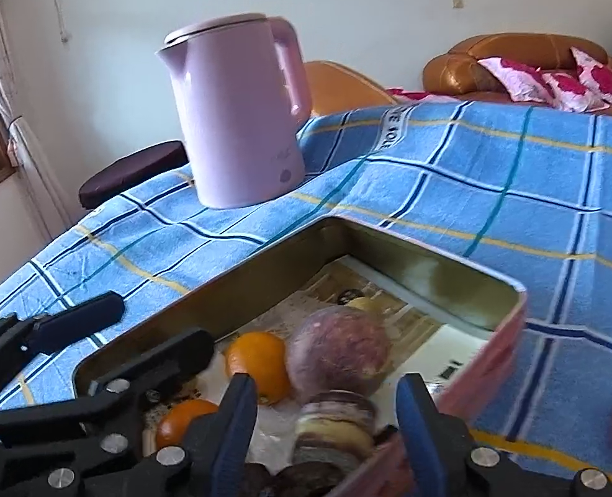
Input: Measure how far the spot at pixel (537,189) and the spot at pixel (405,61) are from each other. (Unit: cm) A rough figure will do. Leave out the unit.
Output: 234
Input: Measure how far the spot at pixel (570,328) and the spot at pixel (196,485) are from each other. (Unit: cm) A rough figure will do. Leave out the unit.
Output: 21
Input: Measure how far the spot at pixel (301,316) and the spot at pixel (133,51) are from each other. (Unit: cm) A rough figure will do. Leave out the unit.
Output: 223
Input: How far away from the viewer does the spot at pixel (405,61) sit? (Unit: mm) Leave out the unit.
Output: 2267
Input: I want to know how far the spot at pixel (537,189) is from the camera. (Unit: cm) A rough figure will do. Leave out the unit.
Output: 30
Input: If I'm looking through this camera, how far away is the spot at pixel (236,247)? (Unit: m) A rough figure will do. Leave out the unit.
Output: 0.33
